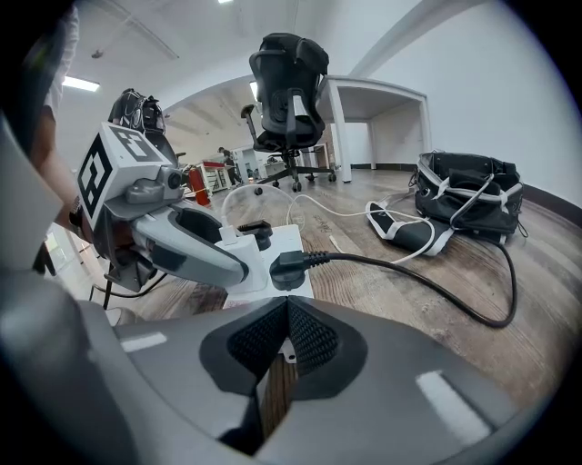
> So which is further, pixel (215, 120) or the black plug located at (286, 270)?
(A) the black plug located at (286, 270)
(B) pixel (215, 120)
(B)
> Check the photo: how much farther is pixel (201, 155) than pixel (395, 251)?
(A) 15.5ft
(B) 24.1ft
(A)
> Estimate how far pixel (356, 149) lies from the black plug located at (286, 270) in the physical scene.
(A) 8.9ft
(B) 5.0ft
(A)
